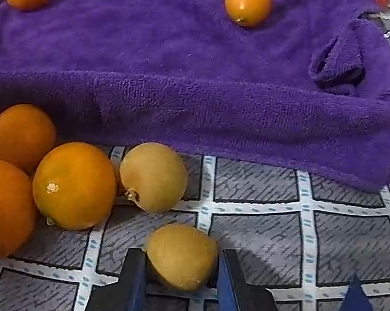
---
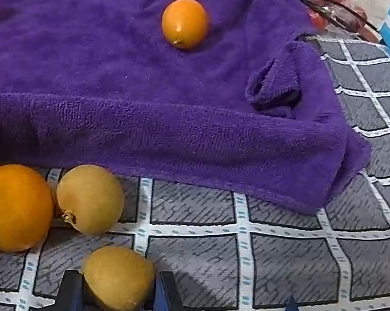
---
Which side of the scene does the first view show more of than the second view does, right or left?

left

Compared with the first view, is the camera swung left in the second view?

no

